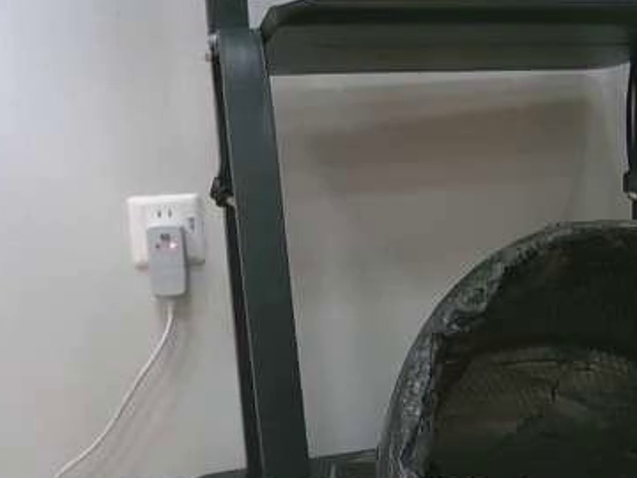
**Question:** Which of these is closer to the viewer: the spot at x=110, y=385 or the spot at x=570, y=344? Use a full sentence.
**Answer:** In this photo, of the spot at x=110, y=385 and the spot at x=570, y=344, the one closer to the camera is the spot at x=570, y=344.

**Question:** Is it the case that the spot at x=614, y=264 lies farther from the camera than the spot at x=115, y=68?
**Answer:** No

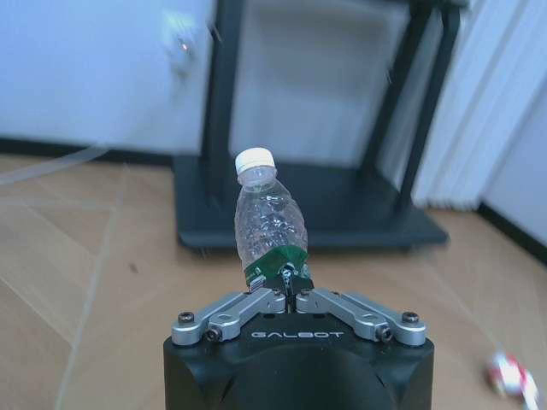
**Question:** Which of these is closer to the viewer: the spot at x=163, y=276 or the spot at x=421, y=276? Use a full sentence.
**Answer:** In this photo, of the spot at x=163, y=276 and the spot at x=421, y=276, the one closer to the camera is the spot at x=163, y=276.

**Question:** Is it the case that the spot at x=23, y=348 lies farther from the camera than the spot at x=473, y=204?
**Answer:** No

